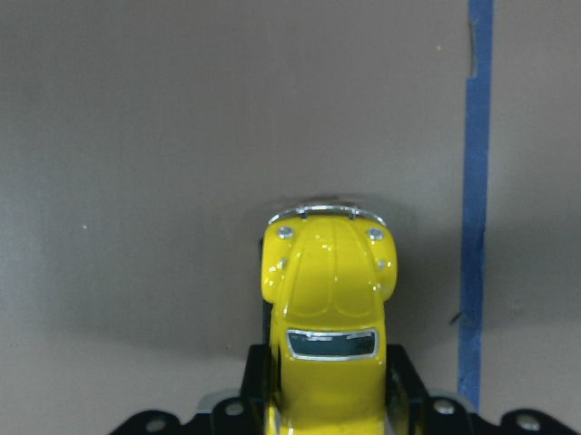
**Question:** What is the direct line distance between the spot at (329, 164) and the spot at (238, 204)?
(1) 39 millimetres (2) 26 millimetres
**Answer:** 1

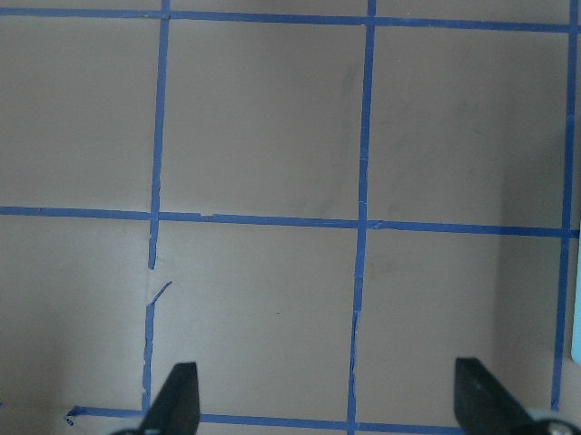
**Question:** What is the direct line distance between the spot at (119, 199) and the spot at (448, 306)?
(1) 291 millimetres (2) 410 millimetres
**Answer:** 2

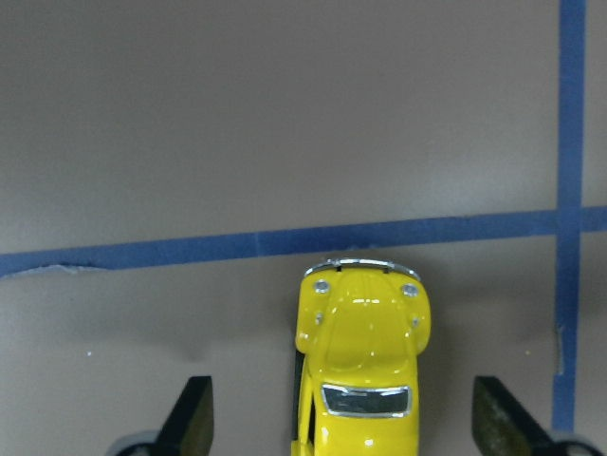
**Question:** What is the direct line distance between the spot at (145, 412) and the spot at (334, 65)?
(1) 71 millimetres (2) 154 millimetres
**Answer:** 2

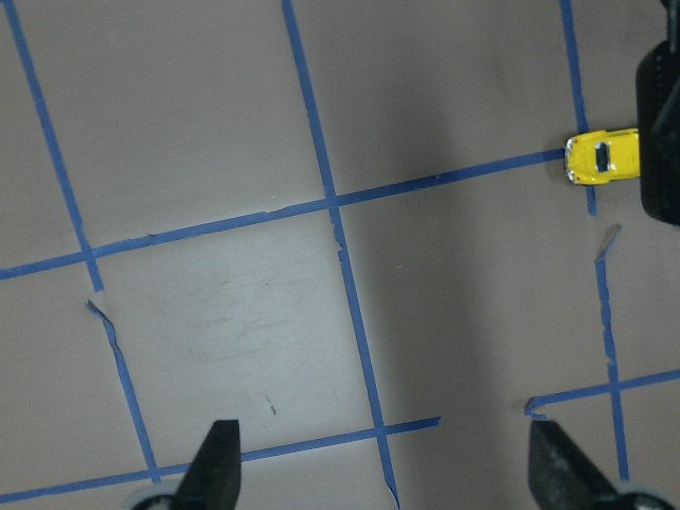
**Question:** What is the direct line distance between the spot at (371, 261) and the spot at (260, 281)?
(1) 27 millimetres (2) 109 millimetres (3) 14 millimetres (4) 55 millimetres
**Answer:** 2

